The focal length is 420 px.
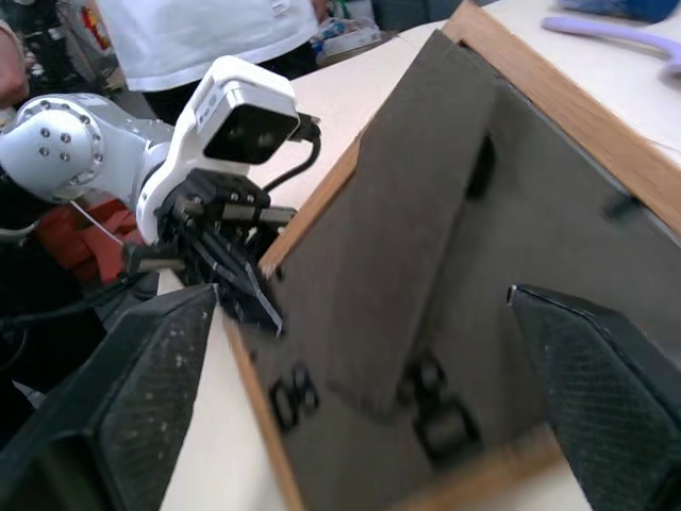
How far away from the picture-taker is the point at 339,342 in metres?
0.161

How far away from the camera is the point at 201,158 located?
0.771 ft

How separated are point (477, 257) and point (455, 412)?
4.7 cm

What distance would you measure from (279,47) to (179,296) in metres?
0.808

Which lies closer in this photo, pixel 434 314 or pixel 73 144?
pixel 434 314

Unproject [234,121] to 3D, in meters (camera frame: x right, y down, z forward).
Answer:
(-0.050, -0.067, 0.209)

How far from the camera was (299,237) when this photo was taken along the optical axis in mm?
190

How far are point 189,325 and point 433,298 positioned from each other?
0.251 ft

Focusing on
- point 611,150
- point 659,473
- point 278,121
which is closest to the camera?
point 659,473

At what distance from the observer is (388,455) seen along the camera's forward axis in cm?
14.0

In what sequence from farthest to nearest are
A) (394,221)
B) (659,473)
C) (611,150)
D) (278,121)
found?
1. (278,121)
2. (394,221)
3. (611,150)
4. (659,473)

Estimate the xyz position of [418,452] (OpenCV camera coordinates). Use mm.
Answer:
(27, 63, 133)

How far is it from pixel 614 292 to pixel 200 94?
0.665ft

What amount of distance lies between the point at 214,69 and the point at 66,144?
0.407ft

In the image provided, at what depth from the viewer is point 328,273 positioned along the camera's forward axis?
0.173 meters

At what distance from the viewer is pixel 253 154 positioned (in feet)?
0.780

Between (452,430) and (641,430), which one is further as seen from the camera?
(452,430)

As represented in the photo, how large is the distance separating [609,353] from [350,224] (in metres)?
0.109

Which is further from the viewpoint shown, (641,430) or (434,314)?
(434,314)

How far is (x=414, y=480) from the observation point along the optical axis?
133 millimetres

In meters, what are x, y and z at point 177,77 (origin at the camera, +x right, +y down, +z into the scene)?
(-0.290, -0.328, 0.767)

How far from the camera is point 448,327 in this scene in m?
0.128

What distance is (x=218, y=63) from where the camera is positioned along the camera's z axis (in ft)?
0.682
